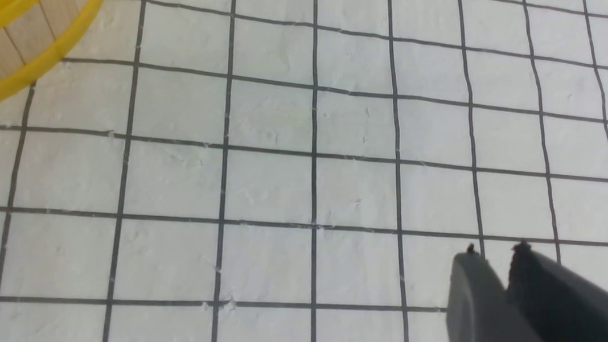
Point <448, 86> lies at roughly 12.4 inches from the camera.
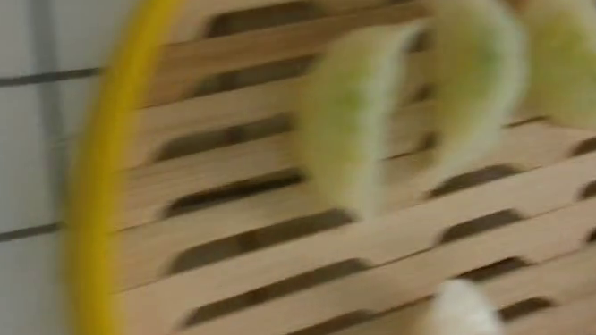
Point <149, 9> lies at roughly 7.9 inches from the camera.
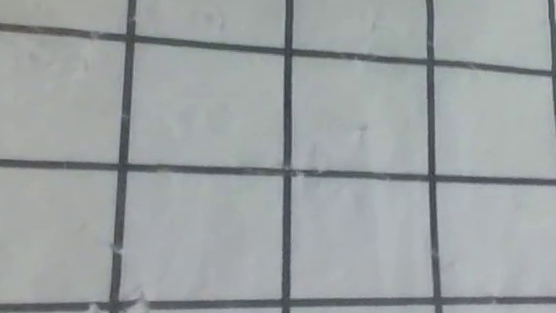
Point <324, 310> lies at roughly 10.8 inches from the camera.
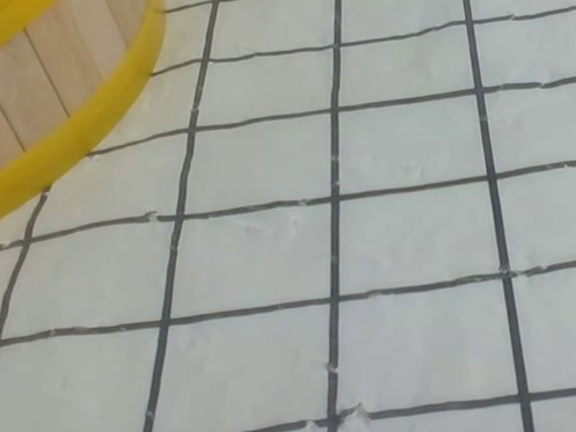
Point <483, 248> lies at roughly 11.5 inches from the camera.
